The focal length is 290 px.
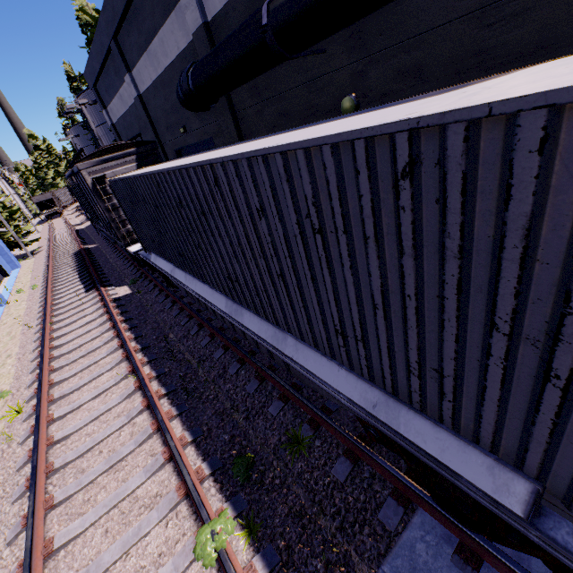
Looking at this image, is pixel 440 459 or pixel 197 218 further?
pixel 197 218

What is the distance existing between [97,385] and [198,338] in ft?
8.58

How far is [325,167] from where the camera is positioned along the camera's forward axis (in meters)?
2.05

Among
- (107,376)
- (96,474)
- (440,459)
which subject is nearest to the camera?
(440,459)

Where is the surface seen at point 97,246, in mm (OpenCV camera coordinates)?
(-14355, -3020, 21719)

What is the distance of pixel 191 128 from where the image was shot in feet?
43.8

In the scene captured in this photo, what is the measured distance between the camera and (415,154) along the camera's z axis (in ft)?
5.08

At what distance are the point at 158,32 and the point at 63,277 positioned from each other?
13198mm

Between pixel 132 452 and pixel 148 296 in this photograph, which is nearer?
pixel 132 452

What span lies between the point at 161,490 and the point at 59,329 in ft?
29.0

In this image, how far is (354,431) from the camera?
174 inches

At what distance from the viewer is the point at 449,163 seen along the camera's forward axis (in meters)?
1.43

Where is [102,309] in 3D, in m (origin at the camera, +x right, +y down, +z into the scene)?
(-7.10, 0.88, 11.06)

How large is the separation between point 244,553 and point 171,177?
536 centimetres

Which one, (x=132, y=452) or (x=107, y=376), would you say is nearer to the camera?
(x=132, y=452)

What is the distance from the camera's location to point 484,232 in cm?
149

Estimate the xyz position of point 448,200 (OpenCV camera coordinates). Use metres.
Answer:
(0.86, -0.45, 1.52)

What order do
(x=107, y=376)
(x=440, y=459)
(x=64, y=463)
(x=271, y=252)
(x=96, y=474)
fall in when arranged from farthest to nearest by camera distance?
(x=107, y=376) → (x=64, y=463) → (x=96, y=474) → (x=271, y=252) → (x=440, y=459)

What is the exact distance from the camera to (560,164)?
1152 millimetres

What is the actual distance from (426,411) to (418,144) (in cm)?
226

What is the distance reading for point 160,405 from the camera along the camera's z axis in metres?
5.81

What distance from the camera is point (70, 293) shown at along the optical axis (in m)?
13.5

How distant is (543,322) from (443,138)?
1.08 m
